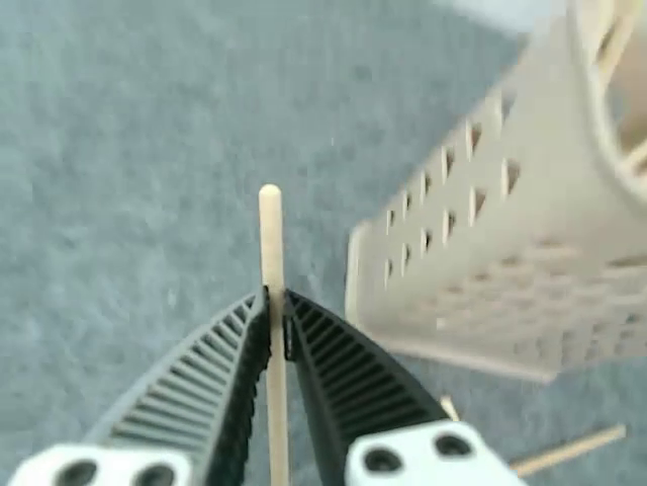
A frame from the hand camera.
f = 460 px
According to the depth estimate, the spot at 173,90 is 35 cm from the camera.
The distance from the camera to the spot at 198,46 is 38 cm.
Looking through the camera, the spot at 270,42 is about 40 cm away.
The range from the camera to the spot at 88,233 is 28 cm.
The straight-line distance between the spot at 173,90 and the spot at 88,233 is 13 cm.
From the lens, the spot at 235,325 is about 12 cm away.
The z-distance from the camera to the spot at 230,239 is 31 cm.
